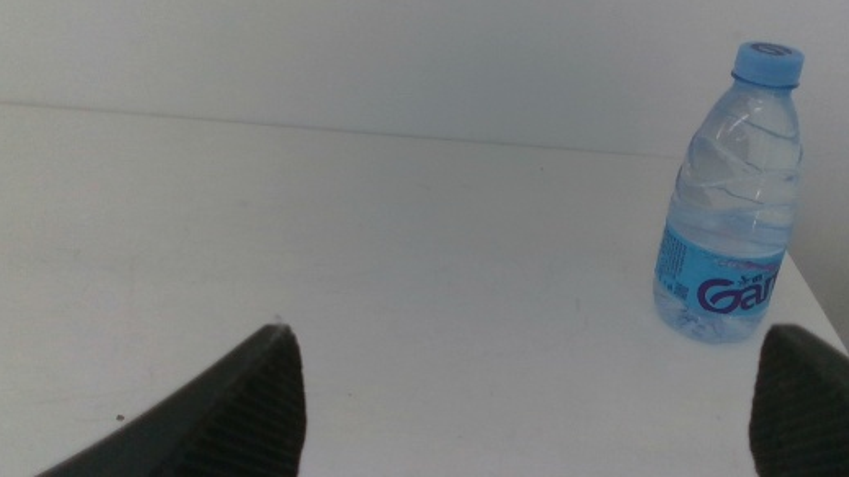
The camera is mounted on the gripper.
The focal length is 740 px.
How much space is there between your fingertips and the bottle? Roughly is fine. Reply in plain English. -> Looks like 28 centimeters.
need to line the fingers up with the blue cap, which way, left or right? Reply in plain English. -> I'm going with right.
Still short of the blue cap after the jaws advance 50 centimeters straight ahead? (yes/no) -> no
